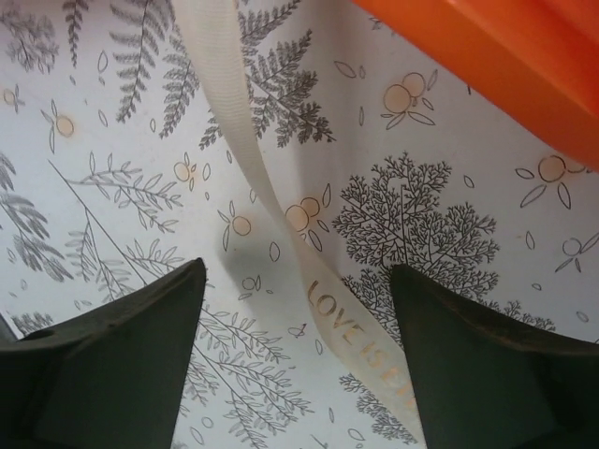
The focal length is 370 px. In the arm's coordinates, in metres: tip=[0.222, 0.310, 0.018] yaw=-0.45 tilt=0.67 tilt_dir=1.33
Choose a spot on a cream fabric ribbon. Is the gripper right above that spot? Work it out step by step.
Cream fabric ribbon: pixel (350, 331)
Spot straight below the gripper: (300, 264)
Gap right in the image ≈ 0.023 m
Gap up in the image ≈ -0.030 m
Image right, in the arm's axes = (cos(yaw), sin(yaw)) = (cos(-0.45), sin(-0.45)) = (0.900, -0.435)
Image up, in the arm's axes = (-sin(yaw), cos(yaw)) = (0.435, 0.900)
Move = gap right * image right + gap up * image up = 0.023 * (0.900, -0.435) + (-0.030) * (0.435, 0.900) = (0.008, -0.037) m
New position = tip + move = (0.222, 0.310) + (0.008, -0.037) = (0.230, 0.273) m
Distance to move = sqrt(0.008^2 + (-0.037)^2) = 0.038 m
Lined up (within 0.02 m)? 0.038 >= 0.02, so no
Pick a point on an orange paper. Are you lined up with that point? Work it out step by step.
Orange paper: pixel (527, 53)
Spot straight below the gripper: (300, 264)
Gap right in the image ≈ 0.061 m
Gap up in the image ≈ 0.071 m
Image right, in the arm's axes = (cos(yaw), sin(yaw)) = (cos(-0.45), sin(-0.45)) = (0.900, -0.435)
Image up, in the arm's axes = (-sin(yaw), cos(yaw)) = (0.435, 0.900)
Move = gap right * image right + gap up * image up = 0.061 * (0.900, -0.435) + 0.071 * (0.435, 0.900) = (0.086, 0.037) m
New position = tip + move = (0.222, 0.310) + (0.086, 0.037) = (0.308, 0.347) m
Distance to move = sqrt(0.086^2 + 0.037^2) = 0.094 m
Lined up (within 0.02 m)? 0.094 >= 0.02, so no
